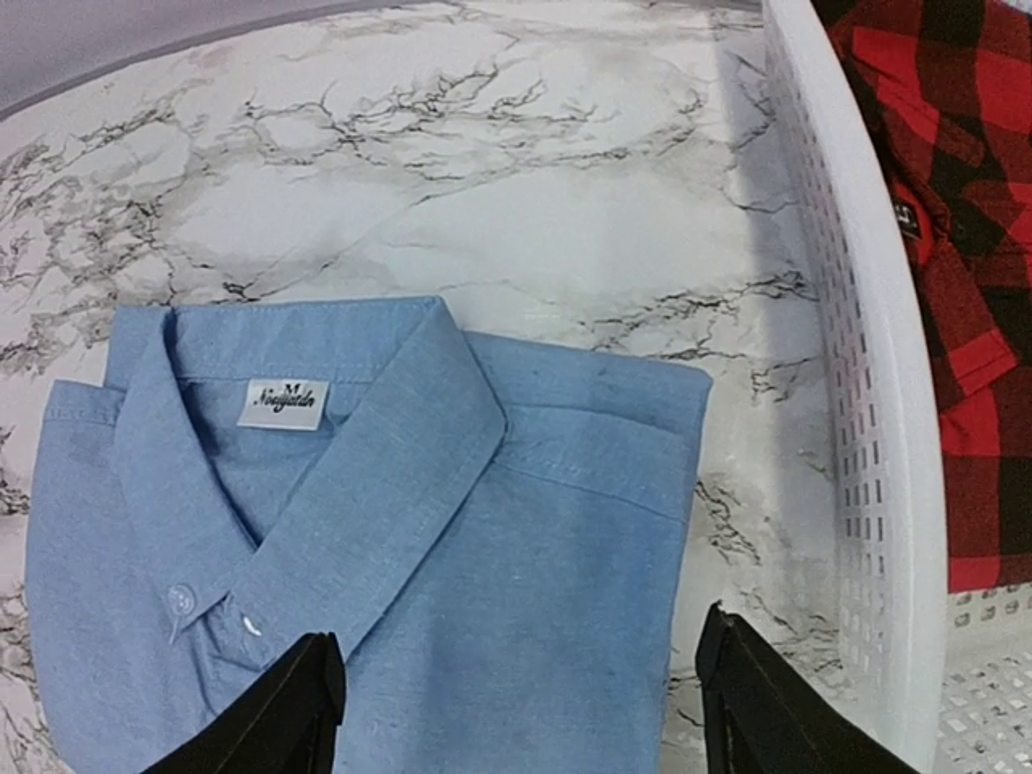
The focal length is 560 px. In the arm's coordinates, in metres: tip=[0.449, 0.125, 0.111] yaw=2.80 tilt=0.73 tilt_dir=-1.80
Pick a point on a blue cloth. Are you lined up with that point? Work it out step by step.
Blue cloth: at (478, 516)
Spot straight below the gripper: (531, 609)
Offset right in the picture ≈ -0.016 m
Offset up in the picture ≈ 0.030 m
Picture right, in the arm's axes = (cos(yaw), sin(yaw)) = (cos(2.80), sin(2.80)) = (-0.942, 0.335)
Picture up, in the arm's axes = (-sin(yaw), cos(yaw)) = (-0.335, -0.942)
Move = offset right × picture right + offset up × picture up = -0.016 × (-0.942, 0.335) + 0.030 × (-0.335, -0.942) = (0.005, -0.034) m
New position = tip + move = (0.449, 0.125) + (0.005, -0.034) = (0.454, 0.091) m
Distance to move = √(0.005² + (-0.034)²) = 0.034 m
Lined up (within 0.02 m)? 0.034 ≥ 0.02, so no
